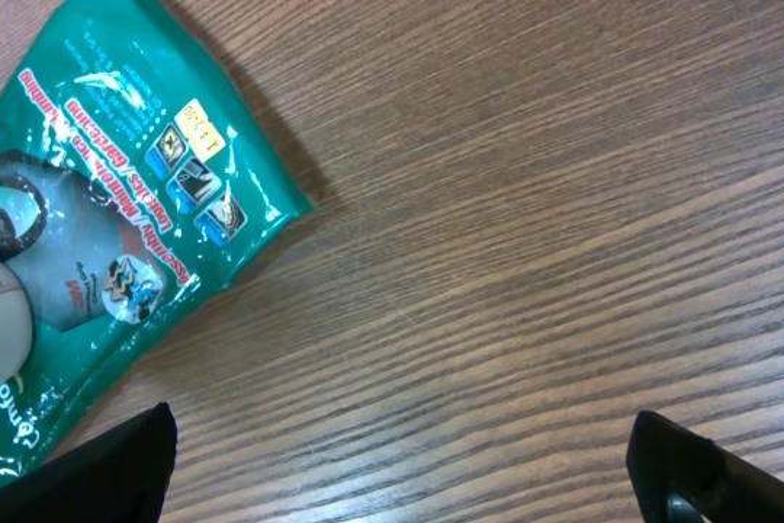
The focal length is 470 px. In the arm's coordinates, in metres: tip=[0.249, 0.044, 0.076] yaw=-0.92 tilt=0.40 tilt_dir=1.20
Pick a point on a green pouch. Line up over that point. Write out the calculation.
Green pouch: at (121, 189)
Spot straight below the gripper: (453, 332)
Error right in the picture ≈ -0.135 m
Error up in the picture ≈ 0.056 m
Picture right, in the arm's axes = (cos(yaw), sin(yaw)) = (cos(-0.92), sin(-0.92)) = (0.606, -0.796)
Picture up, in the arm's axes = (-sin(yaw), cos(yaw)) = (0.796, 0.606)
Move = error right × picture right + error up × picture up = -0.135 × (0.606, -0.796) + 0.056 × (0.796, 0.606) = (-0.037, 0.141) m
Goal = tip + move = (0.249, 0.044) + (-0.037, 0.141) = (0.212, 0.185) m
Distance to move = √((-0.037)² + 0.141²) = 0.146 m
Lined up to begin with (within 0.02 m)? 0.146 ≥ 0.02, so no
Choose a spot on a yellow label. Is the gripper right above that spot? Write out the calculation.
Yellow label: at (198, 130)
Spot straight below the gripper: (453, 332)
Error right in the picture ≈ -0.095 m
Error up in the picture ≈ 0.077 m
Picture right, in the arm's axes = (cos(yaw), sin(yaw)) = (cos(-0.92), sin(-0.92)) = (0.606, -0.796)
Picture up, in the arm's axes = (-sin(yaw), cos(yaw)) = (0.796, 0.606)
Move = error right × picture right + error up × picture up = -0.095 × (0.606, -0.796) + 0.077 × (0.796, 0.606) = (0.004, 0.122) m
Goal = tip + move = (0.249, 0.044) + (0.004, 0.122) = (0.253, 0.166) m
Distance to move = √(0.004² + 0.122²) = 0.122 m
Lined up (within 0.02 m)? 0.122 ≥ 0.02, so no
